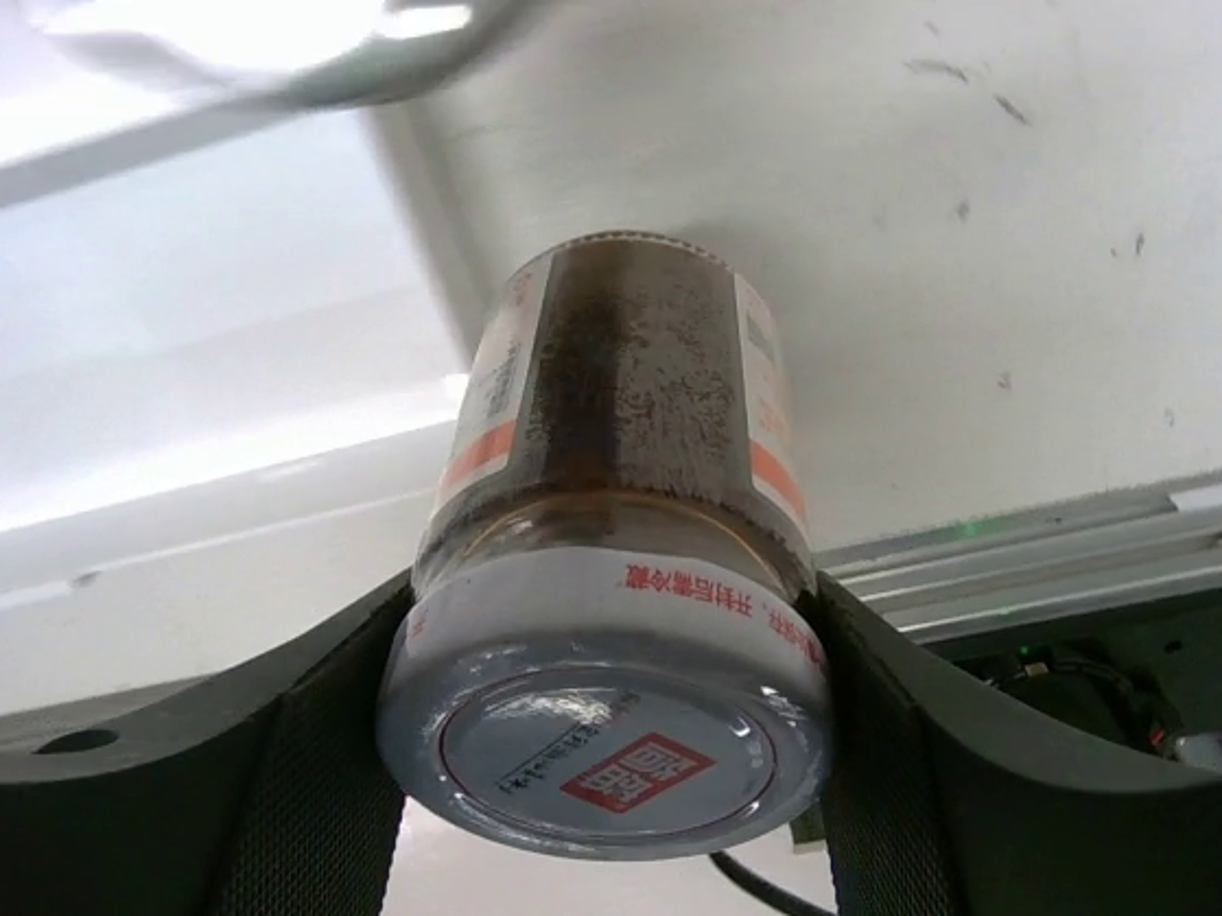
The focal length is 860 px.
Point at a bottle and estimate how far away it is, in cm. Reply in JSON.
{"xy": [604, 691], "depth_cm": 10.1}
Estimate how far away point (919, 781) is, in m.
0.083
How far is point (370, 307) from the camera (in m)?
0.236
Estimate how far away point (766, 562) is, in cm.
11.8
